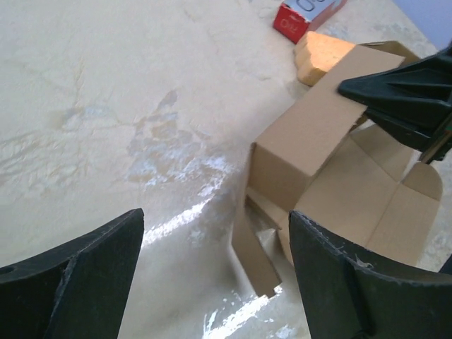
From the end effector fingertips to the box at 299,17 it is thirty-four centimetres.
